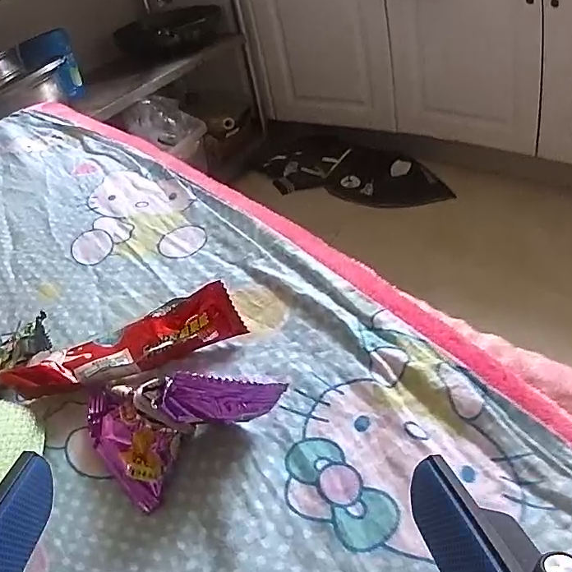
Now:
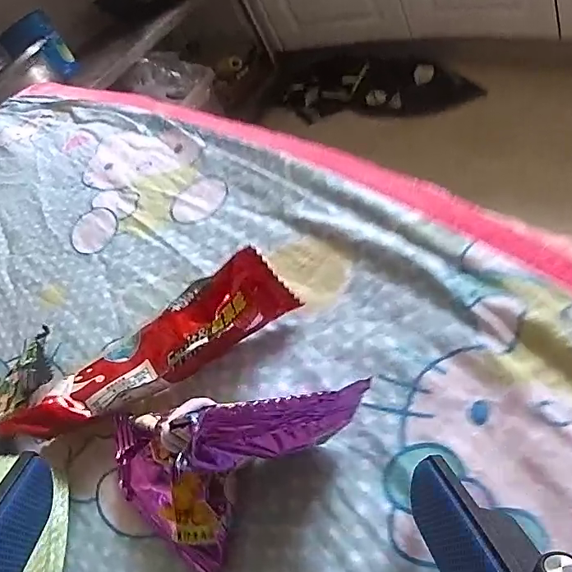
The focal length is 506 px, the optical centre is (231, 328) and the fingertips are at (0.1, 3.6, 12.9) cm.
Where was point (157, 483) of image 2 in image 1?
[120, 435]
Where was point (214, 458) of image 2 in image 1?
[177, 410]
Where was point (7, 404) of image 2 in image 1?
[3, 364]
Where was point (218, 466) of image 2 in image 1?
[175, 416]
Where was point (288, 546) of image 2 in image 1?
[210, 493]
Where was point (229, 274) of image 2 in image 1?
[200, 298]
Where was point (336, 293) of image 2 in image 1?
[274, 329]
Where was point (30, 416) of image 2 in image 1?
[28, 373]
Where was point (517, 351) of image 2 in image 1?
[397, 387]
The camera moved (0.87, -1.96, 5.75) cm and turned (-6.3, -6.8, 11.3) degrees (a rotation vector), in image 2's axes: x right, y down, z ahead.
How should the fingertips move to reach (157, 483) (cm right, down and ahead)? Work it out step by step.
Match in image 1: (120, 435)
Lens distortion: small
With the camera's turn undone = (120, 435) rotated by (6.3, 6.8, -11.3) degrees = (200, 390)
Shift in y = 390 − 483 = -93 px
Pixels from centre = 390 − 328 = 62 px
Depth = (focal length × move down − pixels from centre × move ahead) / shift = (506 × (-1.96) − 62 × 5.75) / (-93) = (-991.76 − 356.5) / (-93) = -1348.26 / (-93) = 14.5 cm
Right of the camera ≈ -2.2 cm
Down from the camera ≈ 4.6 cm
From the fingertips = (right, down, depth) − fingertips = (-2.2, 4.6, 14.5) − (0.1, 3.6, 12.9) = (-2.3, 1.0, 1.6) cm
Between the fingers? maybe
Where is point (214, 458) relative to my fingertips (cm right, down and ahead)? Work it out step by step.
Match in image 1: (177, 410)
Lens distortion: small
With the camera's turn undone = (177, 410) rotated by (6.3, 6.8, -11.3) degrees = (249, 357)
Shift in y = 357 − 458 = -101 px
Pixels from centre = 357 − 328 = 29 px
Depth = (focal length × move down − pixels from centre × move ahead) / shift = (506 × (-1.96) − 29 × 5.75) / (-101) = (-991.76 − 166.75) / (-101) = -1158.51 / (-101) = 11.5 cm
Right of the camera = (x − centre x) × depth / focal length = (214 − 231) × 11.5 / 506 = -0.4 cm
Down from the camera = (y − centre y) × depth / focal length = (458 − 328) × 11.5 / 506 = 3.0 cm
From the fingertips = (right, down, depth) − fingertips = (-0.4, 3.0, 11.5) − (0.1, 3.6, 12.9) = (-0.5, -0.6, -1.4) cm
Between the fingers? yes
